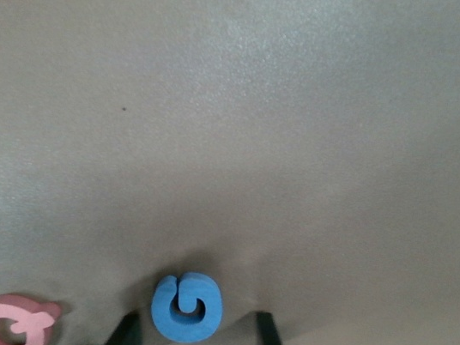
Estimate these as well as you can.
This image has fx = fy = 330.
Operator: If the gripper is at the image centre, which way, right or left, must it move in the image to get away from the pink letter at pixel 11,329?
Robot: right
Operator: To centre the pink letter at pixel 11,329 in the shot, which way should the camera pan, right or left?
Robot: left
